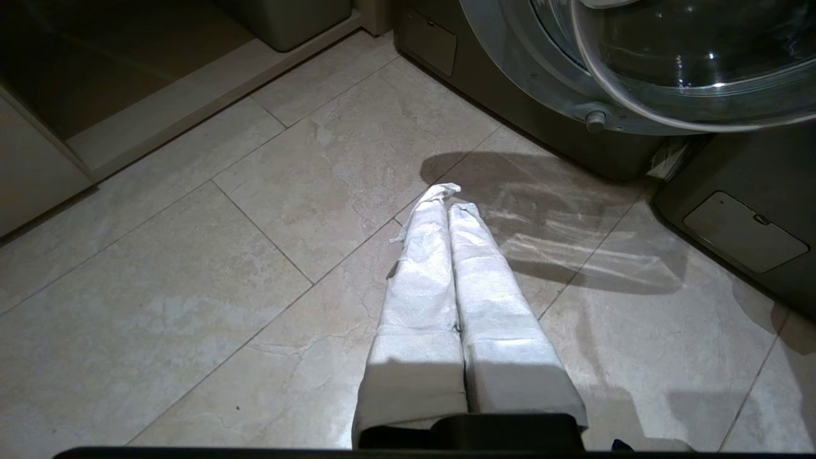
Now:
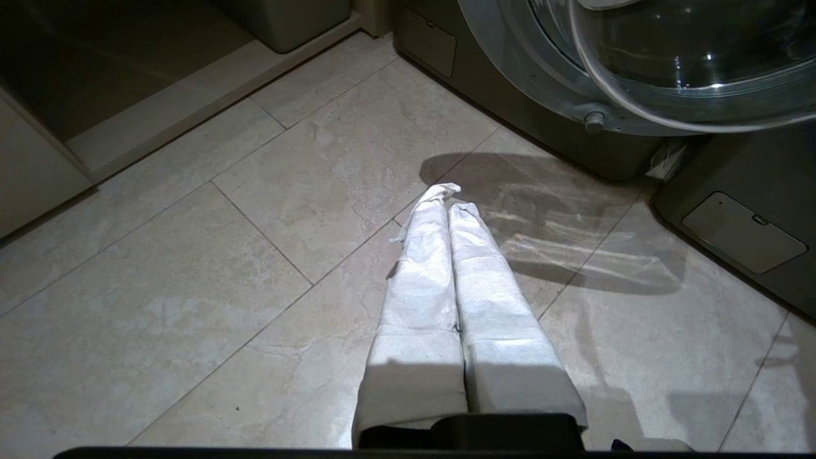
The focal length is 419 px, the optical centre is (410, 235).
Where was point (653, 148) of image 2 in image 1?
[654, 148]
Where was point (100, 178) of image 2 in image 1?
[100, 177]
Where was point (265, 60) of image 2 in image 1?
[266, 59]
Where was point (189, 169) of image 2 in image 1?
[189, 168]
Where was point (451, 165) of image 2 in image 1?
[452, 164]
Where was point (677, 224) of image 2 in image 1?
[678, 223]
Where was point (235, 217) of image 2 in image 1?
[235, 216]
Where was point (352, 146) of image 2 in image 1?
[352, 145]
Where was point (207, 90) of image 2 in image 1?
[207, 89]
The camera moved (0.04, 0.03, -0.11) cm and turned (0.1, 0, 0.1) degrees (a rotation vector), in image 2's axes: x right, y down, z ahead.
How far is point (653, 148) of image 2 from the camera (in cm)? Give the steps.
Same point in image 1: (654, 148)
Lens distortion: small
Corrected for the turn = (654, 148) rotated by (-0.1, 0, -0.1) degrees = (654, 148)
Shift in x = 654 - 653 = 1 px, too small to triangulate
Depth: about 82.4 cm
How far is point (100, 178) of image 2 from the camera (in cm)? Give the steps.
Same point in image 1: (100, 177)
Lens distortion: small
Corrected for the turn = (100, 177) rotated by (-0.1, 0, -0.1) degrees = (100, 178)
Shift in x = 100 - 100 = 0 px, too small to triangulate
Depth: about 83.7 cm
